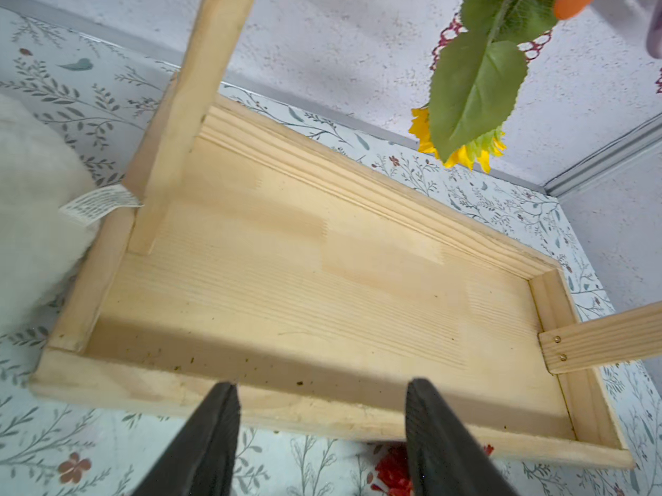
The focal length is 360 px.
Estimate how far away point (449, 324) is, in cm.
40.6
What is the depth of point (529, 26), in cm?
21.8
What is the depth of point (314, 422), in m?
0.230
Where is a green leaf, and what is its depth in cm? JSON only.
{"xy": [478, 76], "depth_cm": 23.0}
